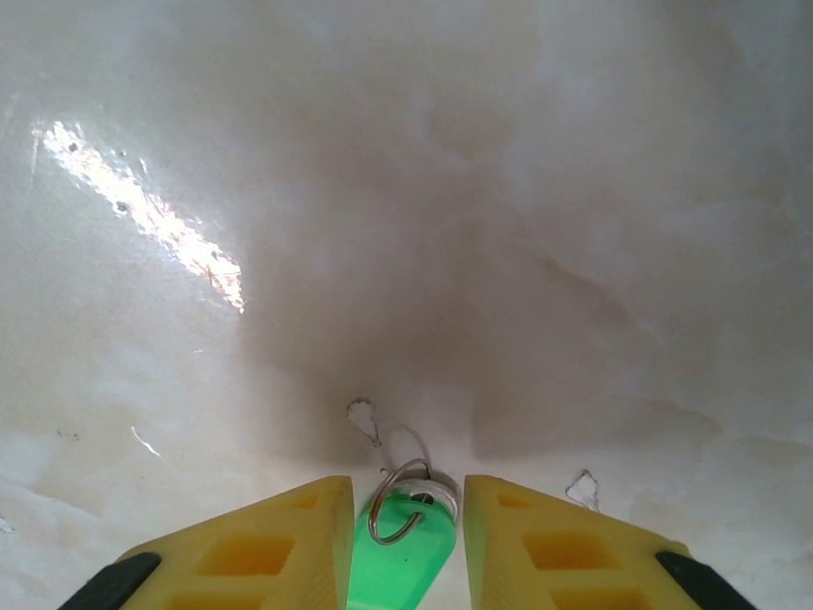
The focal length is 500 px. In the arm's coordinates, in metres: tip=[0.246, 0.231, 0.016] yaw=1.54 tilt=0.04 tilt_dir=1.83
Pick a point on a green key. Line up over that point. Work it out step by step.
Green key: pixel (409, 553)
Where the gripper would land: (408, 463)
Offset right in the image ≈ 0.001 m
Offset up in the image ≈ -0.021 m
Image right, in the arm's axes = (cos(yaw), sin(yaw)) = (cos(1.54), sin(1.54)) = (0.031, 1.000)
Image up, in the arm's axes = (-sin(yaw), cos(yaw)) = (-1.000, 0.031)
Move = offset right * image right + offset up * image up = 0.001 * (0.031, 1.000) + (-0.021) * (-1.000, 0.031) = (0.021, 0.000) m
Goal = tip + move = (0.246, 0.231) + (0.021, 0.000) = (0.267, 0.231) m
Distance to move = sqrt(0.021^2 + 0.000^2) = 0.021 m
Lined up already (within 0.02 m)? 0.021 >= 0.02, so no
